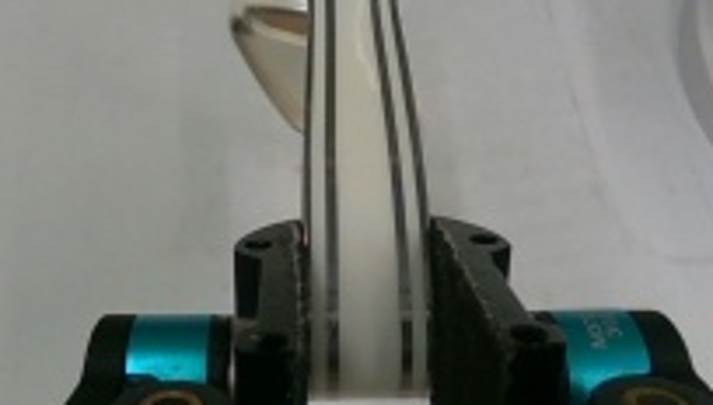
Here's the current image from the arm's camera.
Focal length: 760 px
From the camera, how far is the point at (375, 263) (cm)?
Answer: That's 10.1 cm.
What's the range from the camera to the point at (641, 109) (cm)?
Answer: Close to 30.9 cm.
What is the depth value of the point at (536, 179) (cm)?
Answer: Approximately 29.1 cm.
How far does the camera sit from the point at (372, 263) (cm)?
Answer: The camera is 10.1 cm from the point at (372, 263).
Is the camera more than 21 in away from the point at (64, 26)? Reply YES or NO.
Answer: NO.
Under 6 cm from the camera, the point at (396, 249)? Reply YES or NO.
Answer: NO.
